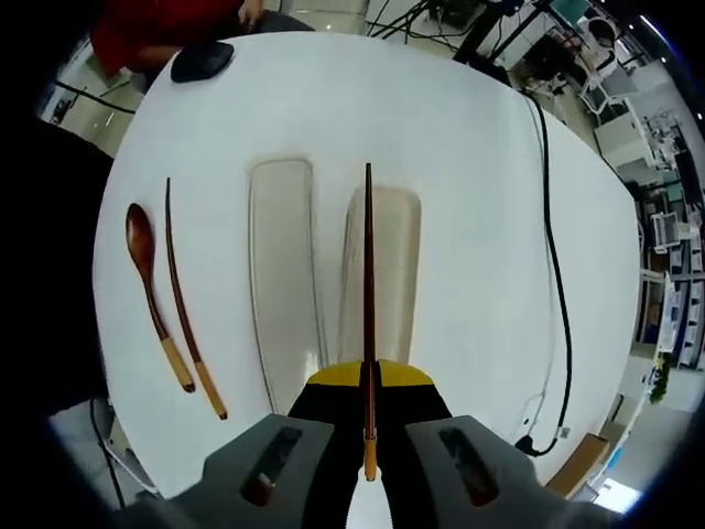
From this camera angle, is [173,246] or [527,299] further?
[527,299]

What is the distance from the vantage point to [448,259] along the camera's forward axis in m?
0.196

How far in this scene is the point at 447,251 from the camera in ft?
0.643

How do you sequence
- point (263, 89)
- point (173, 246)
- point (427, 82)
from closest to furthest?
point (173, 246)
point (263, 89)
point (427, 82)

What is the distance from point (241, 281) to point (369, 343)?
0.115m

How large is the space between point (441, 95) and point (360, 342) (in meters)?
0.271

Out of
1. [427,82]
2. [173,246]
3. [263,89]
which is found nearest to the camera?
[173,246]

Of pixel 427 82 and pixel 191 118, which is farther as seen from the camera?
pixel 427 82

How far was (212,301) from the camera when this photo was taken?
6.38 inches

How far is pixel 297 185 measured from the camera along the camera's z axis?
17.8 centimetres

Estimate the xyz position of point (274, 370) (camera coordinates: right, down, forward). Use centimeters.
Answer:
(-7.4, 9.3, 16.6)

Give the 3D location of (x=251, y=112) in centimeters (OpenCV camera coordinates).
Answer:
(-11.0, -14.1, 17.6)

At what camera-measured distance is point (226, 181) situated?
0.169 meters

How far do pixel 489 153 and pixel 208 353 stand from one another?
0.344 meters

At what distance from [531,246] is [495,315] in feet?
0.305

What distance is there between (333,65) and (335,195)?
16.3 cm

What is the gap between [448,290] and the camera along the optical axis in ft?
0.637

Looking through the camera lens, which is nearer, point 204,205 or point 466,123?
point 204,205

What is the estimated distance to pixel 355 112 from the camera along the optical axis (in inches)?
7.53

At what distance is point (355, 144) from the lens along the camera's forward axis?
0.189 meters

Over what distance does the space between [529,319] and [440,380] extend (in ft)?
0.414

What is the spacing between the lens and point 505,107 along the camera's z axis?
22.7 centimetres

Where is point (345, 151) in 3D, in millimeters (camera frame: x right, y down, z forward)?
(-16, -93, 187)
